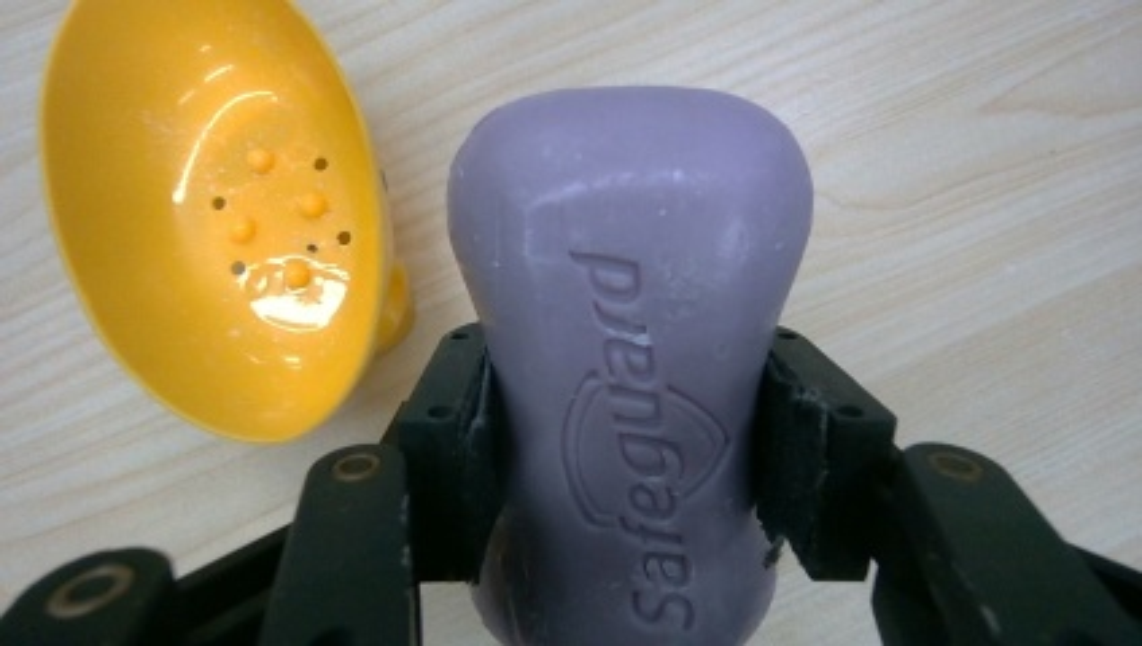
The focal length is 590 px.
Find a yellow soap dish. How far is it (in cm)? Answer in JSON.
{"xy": [216, 213], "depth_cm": 16.9}
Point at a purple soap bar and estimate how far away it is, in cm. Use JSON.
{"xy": [628, 337], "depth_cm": 7.5}
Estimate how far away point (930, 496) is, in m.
0.061
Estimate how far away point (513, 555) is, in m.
0.087
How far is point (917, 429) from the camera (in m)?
0.195
